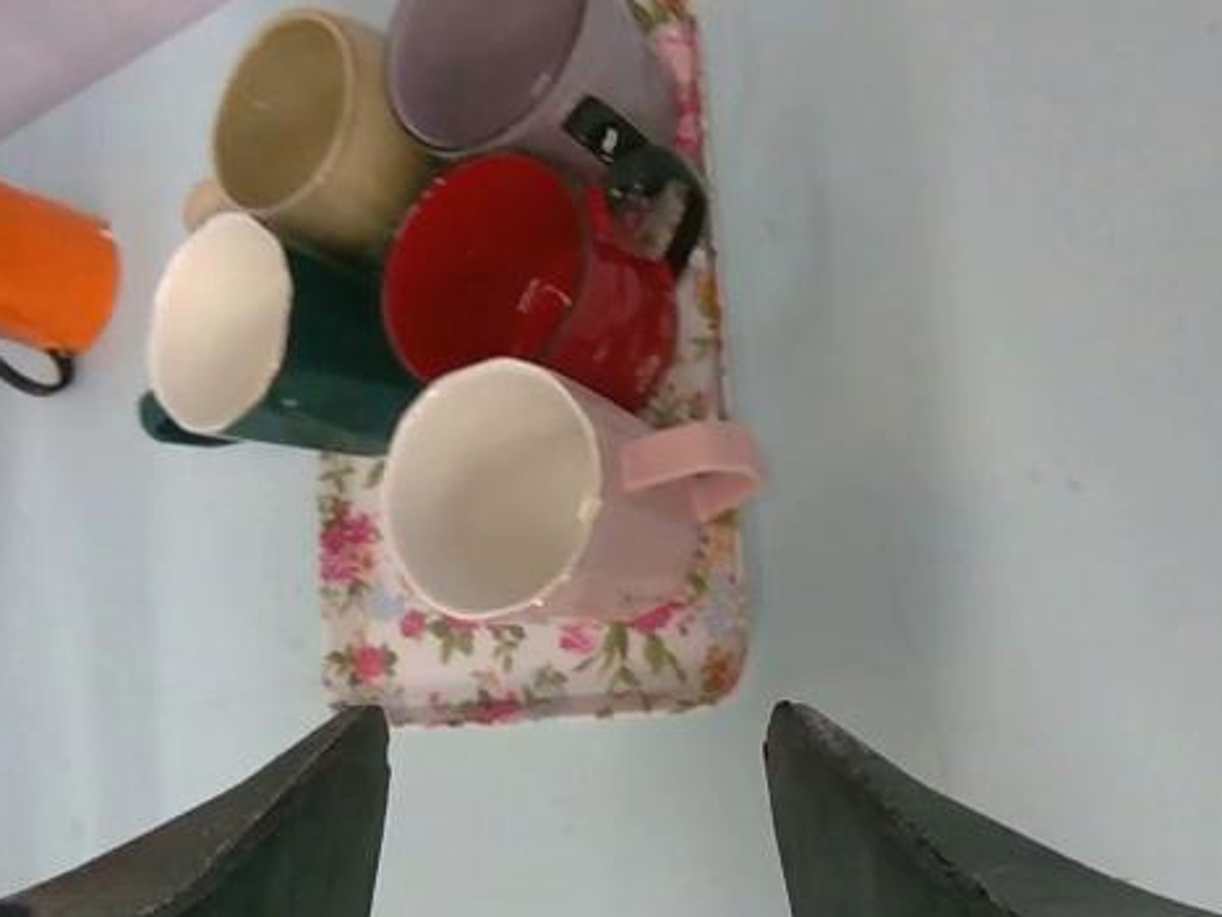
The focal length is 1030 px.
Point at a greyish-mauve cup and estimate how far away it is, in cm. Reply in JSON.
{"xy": [604, 97], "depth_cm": 36.0}
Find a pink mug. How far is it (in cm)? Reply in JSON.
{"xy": [533, 502], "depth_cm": 37.0}
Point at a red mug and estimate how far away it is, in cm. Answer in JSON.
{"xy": [515, 265], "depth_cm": 41.9}
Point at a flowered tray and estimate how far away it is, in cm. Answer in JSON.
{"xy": [434, 670], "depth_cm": 46.8}
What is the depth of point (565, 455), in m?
0.35
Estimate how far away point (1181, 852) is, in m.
0.32
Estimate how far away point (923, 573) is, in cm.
36.0
